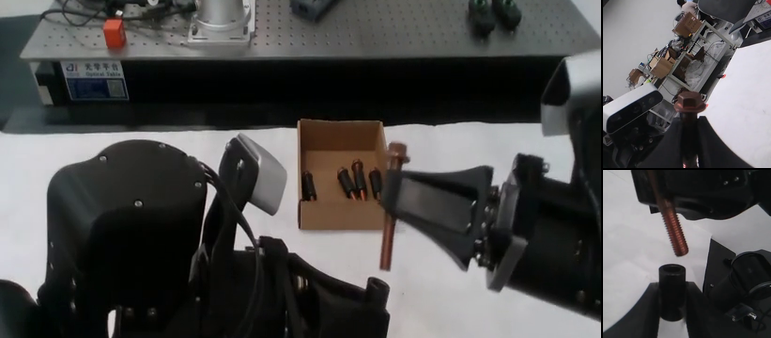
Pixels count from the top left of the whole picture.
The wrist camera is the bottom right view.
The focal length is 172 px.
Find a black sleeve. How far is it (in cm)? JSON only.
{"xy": [672, 287], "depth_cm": 10.3}
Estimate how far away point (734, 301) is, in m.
0.432
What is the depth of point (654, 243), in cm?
51.2
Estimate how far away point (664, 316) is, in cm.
10.8
